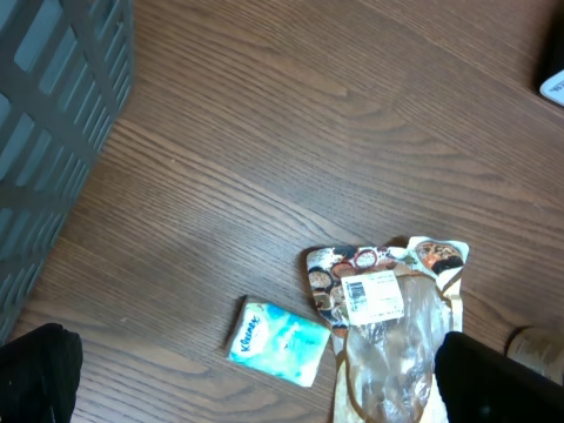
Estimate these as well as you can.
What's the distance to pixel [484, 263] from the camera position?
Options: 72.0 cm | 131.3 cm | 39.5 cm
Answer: 39.5 cm
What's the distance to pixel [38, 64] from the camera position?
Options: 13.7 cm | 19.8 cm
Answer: 13.7 cm
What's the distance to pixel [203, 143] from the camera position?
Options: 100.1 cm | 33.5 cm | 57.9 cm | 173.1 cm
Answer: 33.5 cm
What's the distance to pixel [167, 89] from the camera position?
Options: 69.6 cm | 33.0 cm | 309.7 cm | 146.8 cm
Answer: 33.0 cm
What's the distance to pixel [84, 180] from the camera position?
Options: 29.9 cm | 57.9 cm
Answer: 29.9 cm
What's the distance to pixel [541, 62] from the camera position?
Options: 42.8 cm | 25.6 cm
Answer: 42.8 cm
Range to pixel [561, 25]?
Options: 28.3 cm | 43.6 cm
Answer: 43.6 cm
